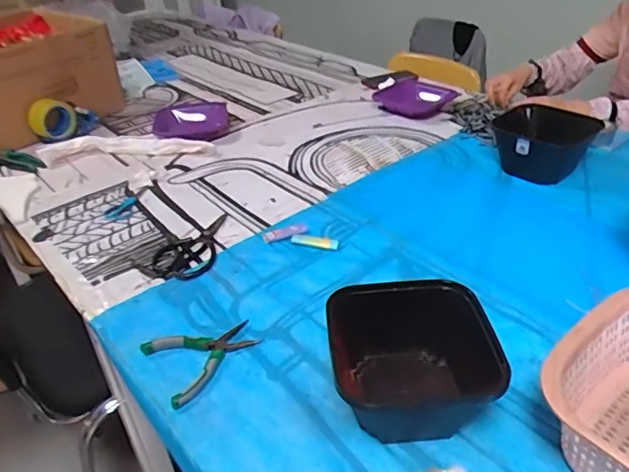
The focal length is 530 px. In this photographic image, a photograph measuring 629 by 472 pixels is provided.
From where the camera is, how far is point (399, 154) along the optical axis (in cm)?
130.0

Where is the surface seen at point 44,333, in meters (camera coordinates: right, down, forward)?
(-0.867, 0.312, 1.689)

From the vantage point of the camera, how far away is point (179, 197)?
4.006 feet

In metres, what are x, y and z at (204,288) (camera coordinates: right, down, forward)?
(-0.179, 0.085, 0.858)

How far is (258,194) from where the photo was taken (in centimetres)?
113.6

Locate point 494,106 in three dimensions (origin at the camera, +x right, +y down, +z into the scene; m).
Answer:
(0.508, -0.365, 1.481)

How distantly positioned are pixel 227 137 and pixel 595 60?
1165 mm

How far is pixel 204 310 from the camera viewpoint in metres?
0.822

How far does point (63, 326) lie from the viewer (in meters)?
1.692

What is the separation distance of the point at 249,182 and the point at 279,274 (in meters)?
0.398

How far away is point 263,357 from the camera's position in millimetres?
730

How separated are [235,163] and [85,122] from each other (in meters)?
0.599

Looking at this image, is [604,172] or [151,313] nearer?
[151,313]

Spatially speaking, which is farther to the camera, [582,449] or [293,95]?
[293,95]

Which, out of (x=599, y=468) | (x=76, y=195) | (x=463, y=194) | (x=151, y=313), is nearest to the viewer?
(x=599, y=468)

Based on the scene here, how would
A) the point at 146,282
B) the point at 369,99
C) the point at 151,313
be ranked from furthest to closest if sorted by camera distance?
the point at 369,99, the point at 146,282, the point at 151,313

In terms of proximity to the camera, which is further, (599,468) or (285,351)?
(285,351)

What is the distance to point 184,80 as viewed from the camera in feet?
7.049

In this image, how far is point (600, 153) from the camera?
3.888 ft

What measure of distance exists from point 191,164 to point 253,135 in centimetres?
22.7

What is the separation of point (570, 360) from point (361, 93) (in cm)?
131.3

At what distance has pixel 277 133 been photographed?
1.475 m

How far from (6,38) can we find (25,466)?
1.402 metres
